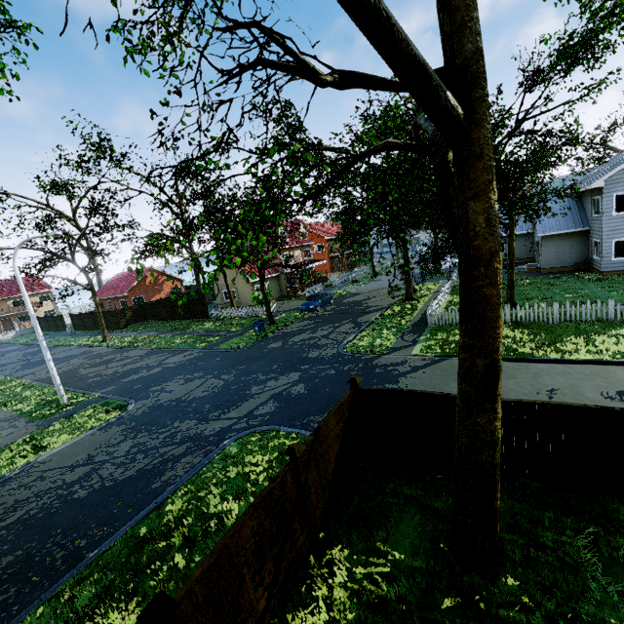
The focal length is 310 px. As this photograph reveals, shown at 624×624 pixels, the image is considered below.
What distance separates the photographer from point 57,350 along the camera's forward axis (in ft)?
108

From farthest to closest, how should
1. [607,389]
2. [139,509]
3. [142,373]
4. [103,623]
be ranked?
[142,373] → [607,389] → [139,509] → [103,623]

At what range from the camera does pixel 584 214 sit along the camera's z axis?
2495 cm

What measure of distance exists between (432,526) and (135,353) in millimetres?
25601

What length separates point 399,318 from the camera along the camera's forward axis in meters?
21.4

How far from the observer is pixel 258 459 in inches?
367

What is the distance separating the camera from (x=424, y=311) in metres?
22.0

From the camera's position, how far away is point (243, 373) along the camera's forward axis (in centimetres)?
1655

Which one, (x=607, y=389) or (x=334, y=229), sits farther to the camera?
(x=334, y=229)

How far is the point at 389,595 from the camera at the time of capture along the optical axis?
5.00 meters

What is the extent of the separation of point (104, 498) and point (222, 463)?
10.9ft

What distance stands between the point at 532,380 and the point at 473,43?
10729 millimetres

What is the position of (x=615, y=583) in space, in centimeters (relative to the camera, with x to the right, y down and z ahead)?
(453, 405, 466)

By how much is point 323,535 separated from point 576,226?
29.8 m

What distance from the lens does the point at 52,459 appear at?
11.4 meters

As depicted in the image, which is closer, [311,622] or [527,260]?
[311,622]

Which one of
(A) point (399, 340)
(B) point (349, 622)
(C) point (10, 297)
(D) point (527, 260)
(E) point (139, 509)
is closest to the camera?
(B) point (349, 622)

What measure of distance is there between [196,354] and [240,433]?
12.3 m

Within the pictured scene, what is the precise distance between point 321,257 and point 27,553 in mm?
49008

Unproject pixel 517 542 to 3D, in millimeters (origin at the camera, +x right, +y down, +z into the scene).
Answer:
(3541, 3978, 5383)

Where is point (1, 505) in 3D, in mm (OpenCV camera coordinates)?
(-9323, 5811, 9367)

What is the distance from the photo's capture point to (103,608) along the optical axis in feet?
18.6
